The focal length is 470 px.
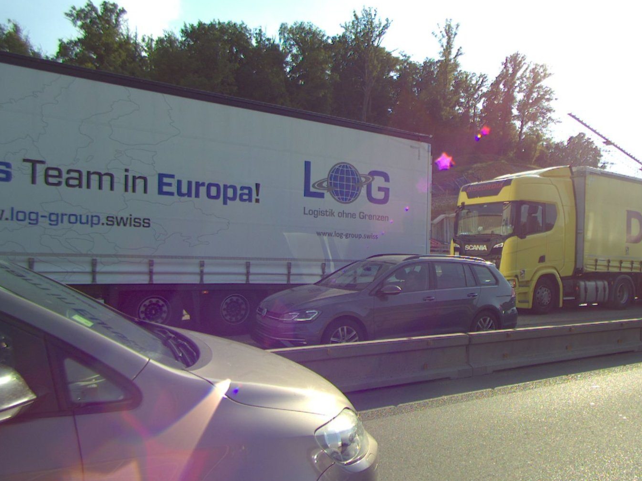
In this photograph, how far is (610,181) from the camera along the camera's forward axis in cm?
1374

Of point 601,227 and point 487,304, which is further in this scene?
point 601,227

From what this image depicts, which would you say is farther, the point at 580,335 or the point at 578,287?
the point at 578,287

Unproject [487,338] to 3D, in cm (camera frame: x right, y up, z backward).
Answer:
(218, -122, -592)

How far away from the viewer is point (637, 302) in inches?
582

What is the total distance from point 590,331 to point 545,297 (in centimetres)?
562

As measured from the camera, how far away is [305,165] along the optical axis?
29.2ft

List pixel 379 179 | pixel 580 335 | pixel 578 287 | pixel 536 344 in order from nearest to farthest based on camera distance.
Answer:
pixel 536 344
pixel 580 335
pixel 379 179
pixel 578 287

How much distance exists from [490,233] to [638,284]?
8144mm

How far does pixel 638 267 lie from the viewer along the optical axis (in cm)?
1450

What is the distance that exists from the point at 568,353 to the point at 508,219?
8.29 metres

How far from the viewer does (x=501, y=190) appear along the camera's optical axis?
12074 millimetres

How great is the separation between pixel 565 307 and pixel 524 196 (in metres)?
3.53

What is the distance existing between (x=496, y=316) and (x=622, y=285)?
9332 millimetres

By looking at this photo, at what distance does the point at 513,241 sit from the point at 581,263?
9.28ft

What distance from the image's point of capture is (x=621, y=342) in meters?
7.35

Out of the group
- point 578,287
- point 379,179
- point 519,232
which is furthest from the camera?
point 578,287

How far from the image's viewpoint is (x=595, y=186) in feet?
43.8

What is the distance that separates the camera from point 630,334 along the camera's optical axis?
759 centimetres

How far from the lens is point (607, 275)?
45.2 ft

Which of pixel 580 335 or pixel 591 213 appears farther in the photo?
pixel 591 213

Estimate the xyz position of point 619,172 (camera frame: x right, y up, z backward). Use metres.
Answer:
(9.21, 2.03, -13.93)

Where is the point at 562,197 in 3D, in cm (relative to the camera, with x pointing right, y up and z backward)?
(677, 115, -1272)
